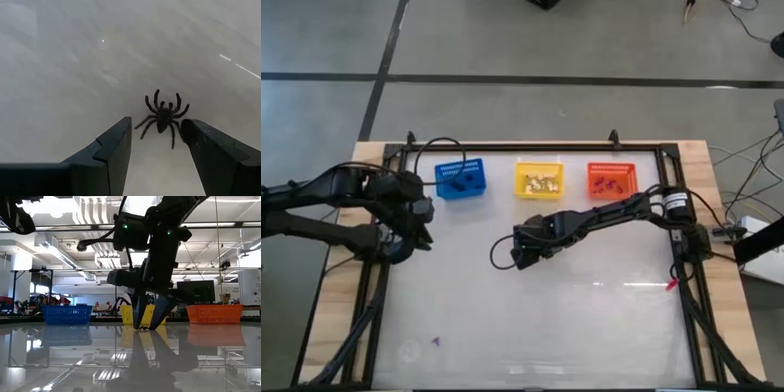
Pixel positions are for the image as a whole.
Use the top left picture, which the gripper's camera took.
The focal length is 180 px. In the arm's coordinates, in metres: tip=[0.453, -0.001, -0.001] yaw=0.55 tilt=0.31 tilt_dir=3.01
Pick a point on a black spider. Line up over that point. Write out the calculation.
Black spider: pixel (162, 115)
Where the gripper would land: (164, 128)
Error right in the image ≈ -0.001 m
Error up in the image ≈ 0.008 m
Image right, in the arm's axes = (cos(yaw), sin(yaw)) = (cos(0.55), sin(0.55)) = (0.853, 0.523)
Image up, in the arm's axes = (-sin(yaw), cos(yaw)) = (-0.523, 0.853)
Move = error right · image right + error up · image up = -0.001 · (0.853, 0.523) + 0.008 · (-0.523, 0.853) = (-0.005, 0.006) m
Goal = tip + move = (0.453, -0.001) + (-0.005, 0.006) = (0.448, 0.005) m
Length of the move = √((-0.005)² + 0.006²) = 0.008 m
Lined up before moving (within 0.02 m)? 0.008 < 0.02, so yes
